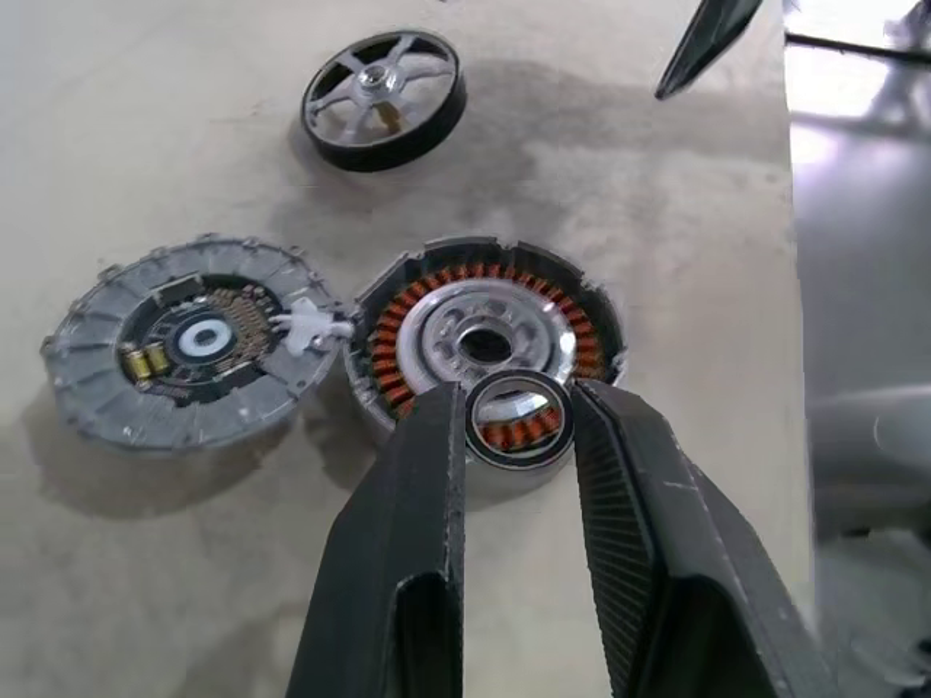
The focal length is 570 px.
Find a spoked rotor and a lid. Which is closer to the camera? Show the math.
Spoked rotor: at (383, 99), depth ~ 27.7 cm
Lid: at (188, 342), depth ~ 19.1 cm
Compare the depths: 19.1 < 27.7
Closer: lid
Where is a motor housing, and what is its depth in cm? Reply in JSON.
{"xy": [485, 342], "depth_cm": 19.9}
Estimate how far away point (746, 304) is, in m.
0.24
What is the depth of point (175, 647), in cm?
16.2
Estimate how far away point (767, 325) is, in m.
0.24
